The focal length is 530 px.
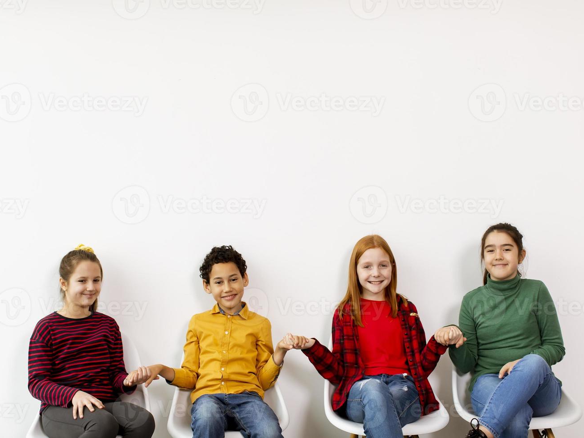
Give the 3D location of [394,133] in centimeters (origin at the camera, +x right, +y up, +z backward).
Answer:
(51, 42, -264)

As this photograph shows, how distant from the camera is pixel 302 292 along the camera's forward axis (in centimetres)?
258

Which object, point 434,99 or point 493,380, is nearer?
point 493,380

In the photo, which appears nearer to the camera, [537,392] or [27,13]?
[537,392]

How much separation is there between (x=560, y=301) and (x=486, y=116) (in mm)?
972

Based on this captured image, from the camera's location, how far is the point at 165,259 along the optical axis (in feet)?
8.40

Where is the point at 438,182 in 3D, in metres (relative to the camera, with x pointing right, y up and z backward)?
(0.72, 0.18, -2.63)

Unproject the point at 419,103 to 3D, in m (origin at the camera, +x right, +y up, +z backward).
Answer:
(0.63, 0.57, -2.65)

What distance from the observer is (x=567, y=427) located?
8.55 ft

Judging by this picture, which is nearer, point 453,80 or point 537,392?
point 537,392

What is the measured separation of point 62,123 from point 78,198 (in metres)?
0.38

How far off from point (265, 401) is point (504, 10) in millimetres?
2219

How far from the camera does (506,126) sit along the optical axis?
8.72ft

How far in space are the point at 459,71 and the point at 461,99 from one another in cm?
14

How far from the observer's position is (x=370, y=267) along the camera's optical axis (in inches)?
95.0

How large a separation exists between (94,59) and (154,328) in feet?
4.42

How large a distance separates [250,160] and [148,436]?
1306 millimetres

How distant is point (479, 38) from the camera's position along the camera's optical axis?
8.76 ft

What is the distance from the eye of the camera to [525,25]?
2680mm

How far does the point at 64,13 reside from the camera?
102 inches

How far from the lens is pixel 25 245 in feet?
8.27
